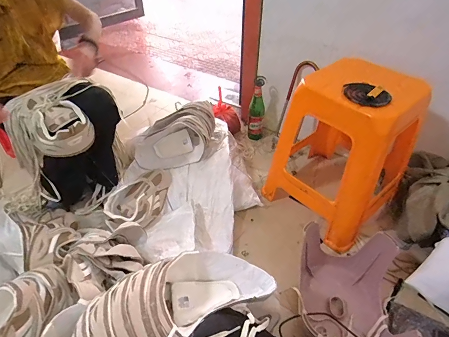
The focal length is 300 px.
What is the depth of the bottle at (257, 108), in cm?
134.5
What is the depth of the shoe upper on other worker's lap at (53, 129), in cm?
87.0
